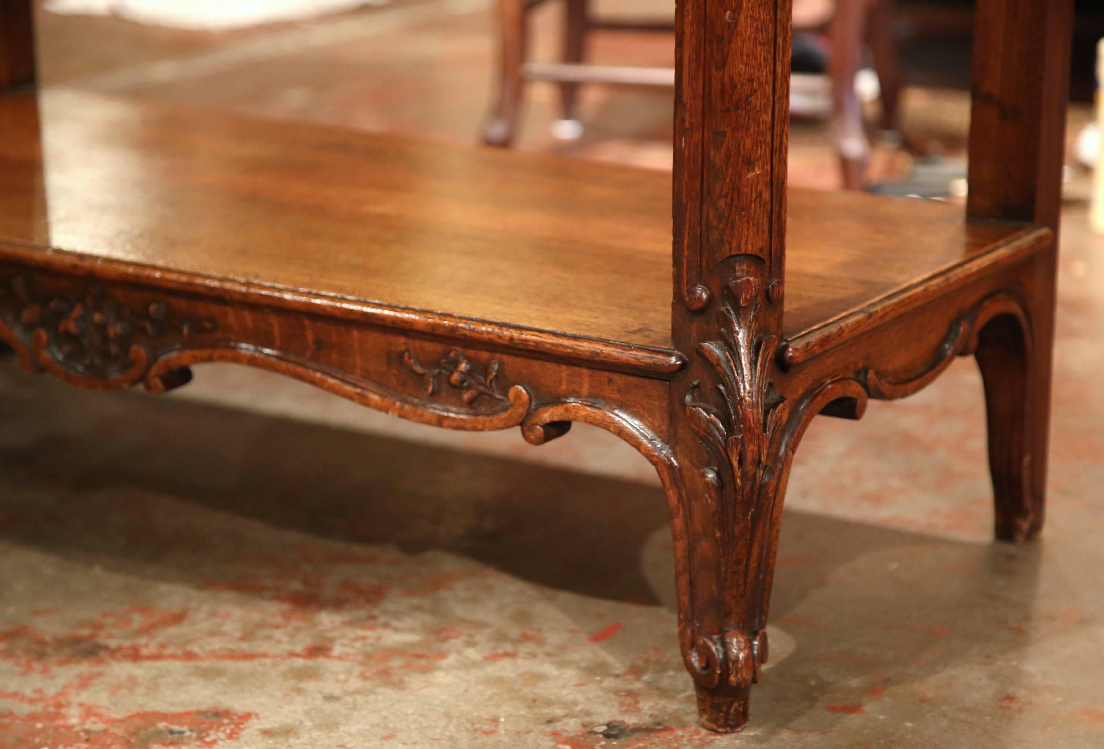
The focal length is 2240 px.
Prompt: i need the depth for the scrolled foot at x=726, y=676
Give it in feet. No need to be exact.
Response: 5 feet

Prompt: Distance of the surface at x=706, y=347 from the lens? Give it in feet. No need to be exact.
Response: 4 feet

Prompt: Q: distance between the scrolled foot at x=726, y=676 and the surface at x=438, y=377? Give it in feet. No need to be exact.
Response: 1 foot

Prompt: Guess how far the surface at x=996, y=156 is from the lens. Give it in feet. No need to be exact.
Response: 5 feet

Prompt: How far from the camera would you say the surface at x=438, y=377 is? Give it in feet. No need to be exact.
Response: 5 feet

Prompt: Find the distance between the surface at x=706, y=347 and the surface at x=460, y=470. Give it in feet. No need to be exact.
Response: 2 feet

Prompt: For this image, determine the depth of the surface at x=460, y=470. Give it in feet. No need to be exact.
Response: 6 feet

